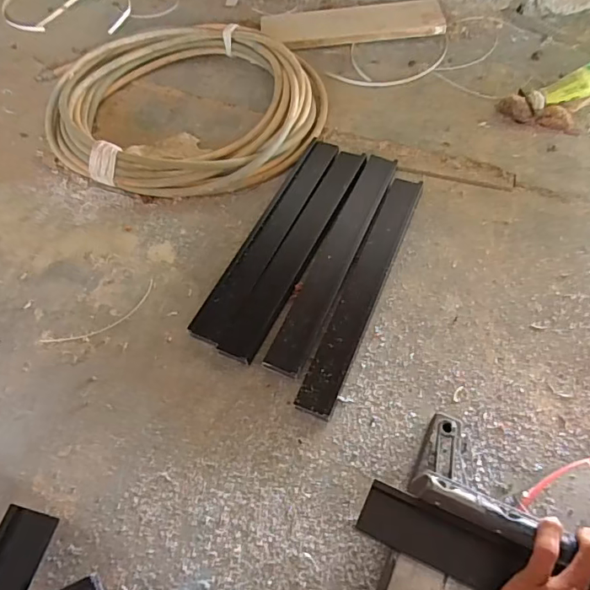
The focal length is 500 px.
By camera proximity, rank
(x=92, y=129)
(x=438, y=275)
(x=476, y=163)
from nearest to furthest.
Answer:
(x=438, y=275)
(x=476, y=163)
(x=92, y=129)

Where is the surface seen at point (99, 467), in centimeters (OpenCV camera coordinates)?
(-21.8, 19.3, 55.8)

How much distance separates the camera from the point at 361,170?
75.4cm

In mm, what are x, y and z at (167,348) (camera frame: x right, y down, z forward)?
(-162, 68, 631)

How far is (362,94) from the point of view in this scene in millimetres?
865

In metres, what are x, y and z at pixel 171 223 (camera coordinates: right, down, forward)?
(-0.185, -0.107, 0.748)

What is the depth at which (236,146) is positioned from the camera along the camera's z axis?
0.78 meters

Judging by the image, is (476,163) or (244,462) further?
(476,163)

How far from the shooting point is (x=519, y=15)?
975 millimetres

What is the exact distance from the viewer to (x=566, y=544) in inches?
14.73

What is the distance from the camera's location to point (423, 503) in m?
0.43

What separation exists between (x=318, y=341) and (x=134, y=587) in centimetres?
32.1

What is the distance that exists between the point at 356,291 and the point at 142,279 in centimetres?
29.6

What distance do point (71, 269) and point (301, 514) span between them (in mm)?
460

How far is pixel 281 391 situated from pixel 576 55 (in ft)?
2.70

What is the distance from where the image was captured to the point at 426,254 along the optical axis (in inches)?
27.31

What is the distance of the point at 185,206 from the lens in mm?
764

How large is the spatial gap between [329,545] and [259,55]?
813 mm

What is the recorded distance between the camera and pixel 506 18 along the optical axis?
0.97 metres

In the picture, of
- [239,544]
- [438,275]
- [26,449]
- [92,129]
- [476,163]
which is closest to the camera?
[239,544]

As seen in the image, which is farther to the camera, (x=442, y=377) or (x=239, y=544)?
(x=442, y=377)

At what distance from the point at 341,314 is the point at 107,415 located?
30.7cm

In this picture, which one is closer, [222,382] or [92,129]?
[222,382]
